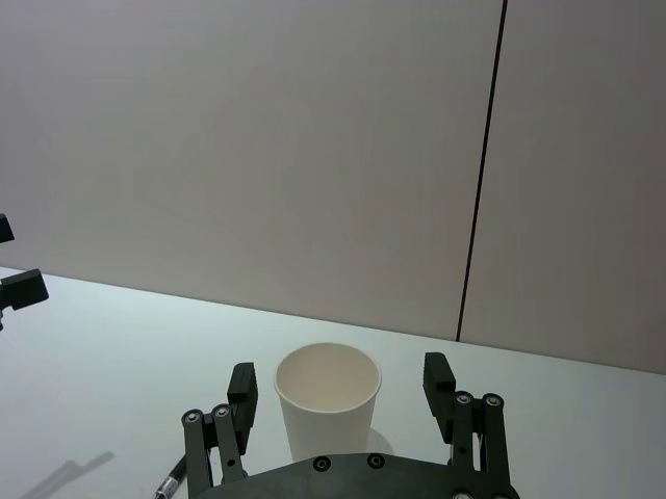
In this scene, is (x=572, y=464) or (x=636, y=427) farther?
(x=636, y=427)

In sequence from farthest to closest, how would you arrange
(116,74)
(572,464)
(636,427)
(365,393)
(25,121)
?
(25,121)
(116,74)
(636,427)
(572,464)
(365,393)

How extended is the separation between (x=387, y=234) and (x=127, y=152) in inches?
15.72

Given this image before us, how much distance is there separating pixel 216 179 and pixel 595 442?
54.5 centimetres

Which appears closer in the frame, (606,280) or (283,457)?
(283,457)

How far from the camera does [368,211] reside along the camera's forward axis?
1.720 feet

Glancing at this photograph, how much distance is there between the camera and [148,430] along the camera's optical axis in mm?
436

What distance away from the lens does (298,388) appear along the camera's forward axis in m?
0.373

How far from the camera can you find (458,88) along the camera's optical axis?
435 mm

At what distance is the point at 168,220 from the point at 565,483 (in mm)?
594

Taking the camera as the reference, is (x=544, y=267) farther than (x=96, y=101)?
No

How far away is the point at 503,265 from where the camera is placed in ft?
1.633

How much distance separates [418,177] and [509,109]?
119 mm

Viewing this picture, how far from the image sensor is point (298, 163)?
528 millimetres

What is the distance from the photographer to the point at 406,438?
0.419 meters

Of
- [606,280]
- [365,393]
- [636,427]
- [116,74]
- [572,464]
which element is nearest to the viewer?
[365,393]

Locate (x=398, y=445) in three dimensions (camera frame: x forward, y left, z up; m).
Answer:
(0.412, -0.068, -0.198)

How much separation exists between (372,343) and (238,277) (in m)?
0.228

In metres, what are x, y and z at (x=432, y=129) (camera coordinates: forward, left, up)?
(0.460, -0.114, 0.136)

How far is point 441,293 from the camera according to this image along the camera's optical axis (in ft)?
1.766

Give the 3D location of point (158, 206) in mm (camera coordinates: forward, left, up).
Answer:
(625, 263, 67)

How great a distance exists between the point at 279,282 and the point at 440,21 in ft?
1.289

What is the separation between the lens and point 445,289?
534 mm
